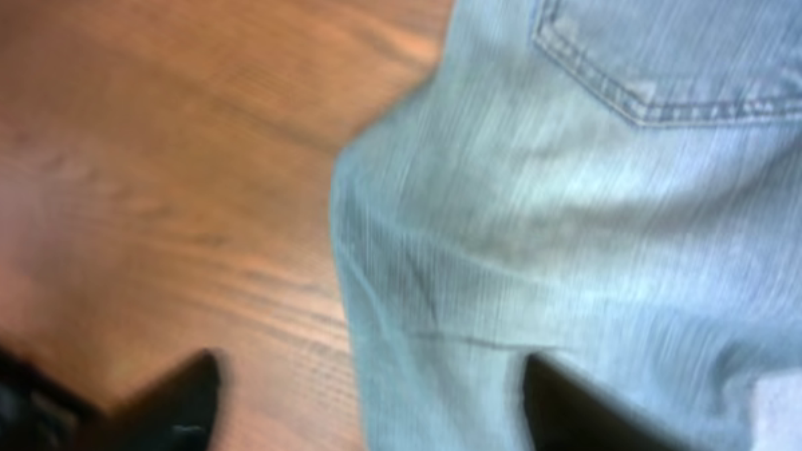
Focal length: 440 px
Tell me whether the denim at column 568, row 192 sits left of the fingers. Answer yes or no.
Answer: no
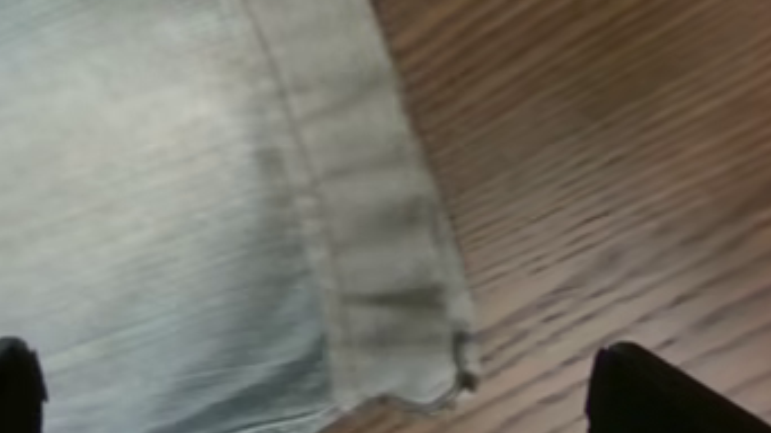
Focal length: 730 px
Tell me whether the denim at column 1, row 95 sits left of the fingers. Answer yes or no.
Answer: yes
